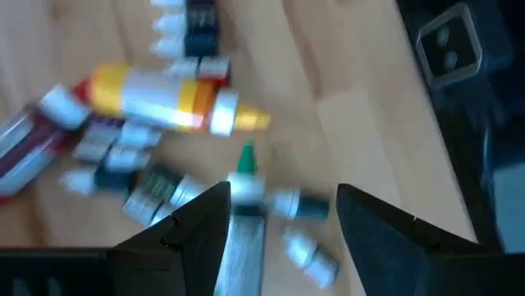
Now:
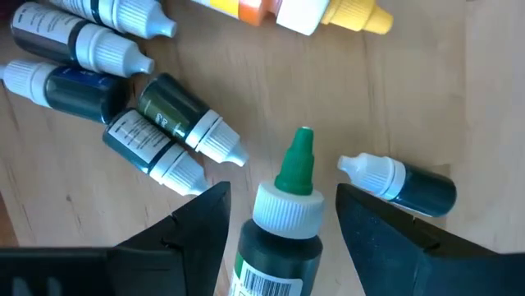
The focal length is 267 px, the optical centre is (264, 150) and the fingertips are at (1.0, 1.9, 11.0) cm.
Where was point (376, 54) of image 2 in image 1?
[271, 135]
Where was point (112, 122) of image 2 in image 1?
[126, 201]
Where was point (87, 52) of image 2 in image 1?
[114, 160]
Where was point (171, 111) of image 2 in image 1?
[163, 181]
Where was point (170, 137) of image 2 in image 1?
[160, 200]
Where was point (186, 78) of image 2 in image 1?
[168, 163]
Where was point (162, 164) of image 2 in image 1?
[158, 216]
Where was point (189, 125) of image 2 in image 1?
[174, 185]
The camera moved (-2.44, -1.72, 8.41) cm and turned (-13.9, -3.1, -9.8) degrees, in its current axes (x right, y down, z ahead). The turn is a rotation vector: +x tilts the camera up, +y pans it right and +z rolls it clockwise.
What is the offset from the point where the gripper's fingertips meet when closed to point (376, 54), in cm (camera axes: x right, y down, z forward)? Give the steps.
Match in image 1: (271, 135)
Lens distortion: small
Corrected for the turn = (271, 135) rotated by (13.9, 3.1, 9.8) degrees = (294, 71)
Disparity in x = 294 - 376 = -82 px
Pixels from centre = 294 - 264 = 30 px
Depth = (focal length × move right - pixels from centre × move ahead) / disparity = (267 × (-2.44) - 30 × 8.41) / (-82) = (-651.48 - 252.3) / (-82) = -903.78 / (-82) = 11.0 cm
Right of the camera = (x - centre x) × depth / focal length = (376 - 264) × 11.0 / 267 = 4.6 cm
Down from the camera = (y - centre y) × depth / focal length = (54 - 150) × 11.0 / 267 = -4.0 cm
From the fingertips = (right, down, depth) - fingertips = (4.6, -4.0, 11.0) - (1.0, 1.9, 11.0) = (3.6, -5.9, 0.0) cm
Is that point where the fingertips would close? no
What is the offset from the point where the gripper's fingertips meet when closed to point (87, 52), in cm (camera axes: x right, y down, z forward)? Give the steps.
Match in image 1: (114, 160)
Lens distortion: small
Corrected for the turn = (114, 160) rotated by (13.9, 3.1, 9.8) degrees = (134, 70)
Disparity in x = 134 - 87 = 47 px
Pixels from centre = 134 - 264 = -130 px
Depth = (focal length × move right - pixels from centre × move ahead) / disparity = (267 × (-2.44) - (-130) × 8.41) / 47 = (-651.48 - (-1093.3)) / 47 = 441.82 / 47 = 9.4 cm
Right of the camera = (x - centre x) × depth / focal length = (87 - 264) × 9.4 / 267 = -6.2 cm
Down from the camera = (y - centre y) × depth / focal length = (52 - 150) × 9.4 / 267 = -3.5 cm
From the fingertips = (right, down, depth) - fingertips = (-6.2, -3.5, 9.4) - (1.0, 1.9, 11.0) = (-7.2, -5.4, -1.6) cm
Is that point where the fingertips would close? no
